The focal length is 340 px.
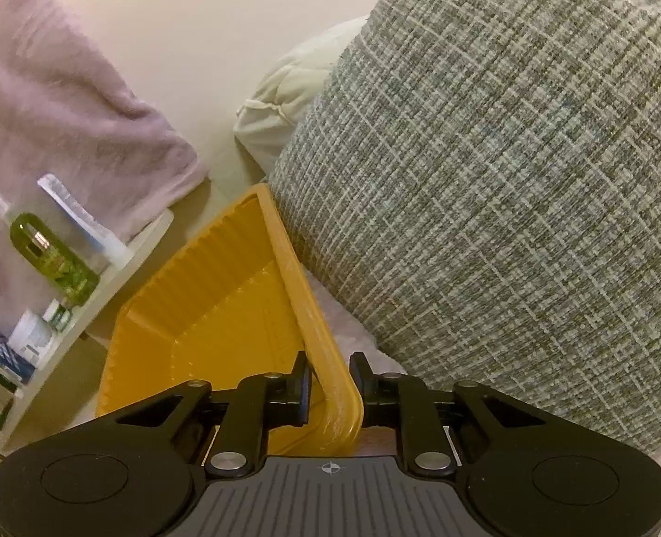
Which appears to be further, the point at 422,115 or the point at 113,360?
the point at 113,360

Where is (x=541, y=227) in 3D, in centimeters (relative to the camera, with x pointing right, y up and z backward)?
(8.6, 1.7, -12.3)

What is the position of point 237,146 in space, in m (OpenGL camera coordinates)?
(-0.120, 0.158, -0.421)

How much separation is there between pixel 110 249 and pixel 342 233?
0.927 feet

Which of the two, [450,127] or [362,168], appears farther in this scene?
[362,168]

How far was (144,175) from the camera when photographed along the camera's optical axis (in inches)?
13.62

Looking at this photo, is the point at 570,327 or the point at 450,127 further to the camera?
the point at 450,127

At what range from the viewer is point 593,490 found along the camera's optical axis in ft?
0.121

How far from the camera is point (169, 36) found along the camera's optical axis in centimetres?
32.1

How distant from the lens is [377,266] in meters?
0.199

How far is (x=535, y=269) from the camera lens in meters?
0.129

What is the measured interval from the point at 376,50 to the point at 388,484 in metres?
0.209

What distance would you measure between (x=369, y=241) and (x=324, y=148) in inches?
2.73

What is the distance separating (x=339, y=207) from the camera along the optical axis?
21.5 cm

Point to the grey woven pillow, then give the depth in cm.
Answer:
(517, 187), 12.7 cm

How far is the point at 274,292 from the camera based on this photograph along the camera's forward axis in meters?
0.279

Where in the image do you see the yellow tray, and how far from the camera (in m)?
(219,308), 0.311 m

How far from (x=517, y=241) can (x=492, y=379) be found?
72 mm

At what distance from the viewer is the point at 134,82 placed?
0.330 meters
